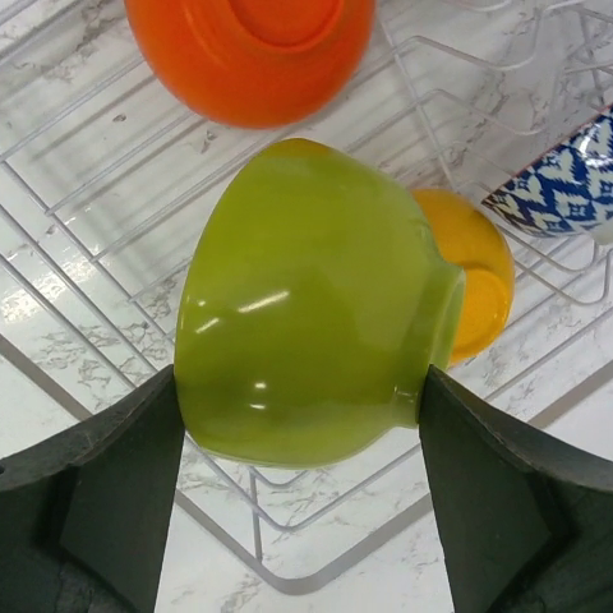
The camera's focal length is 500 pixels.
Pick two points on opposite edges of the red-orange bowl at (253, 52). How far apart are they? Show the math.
True span ≈ 9.1 cm
Opposite edges: (150, 64), (358, 64)
Span in pixels = 358 − 150 = 208 px
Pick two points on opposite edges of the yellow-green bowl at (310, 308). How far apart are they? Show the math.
True span ≈ 9.0 cm
Opposite edges: (282, 467), (355, 161)
Span in pixels = √((355 − 282)² + (467 − 161)²) = 315 px
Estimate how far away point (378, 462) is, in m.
0.398
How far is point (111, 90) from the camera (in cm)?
24.9
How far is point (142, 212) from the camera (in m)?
0.275
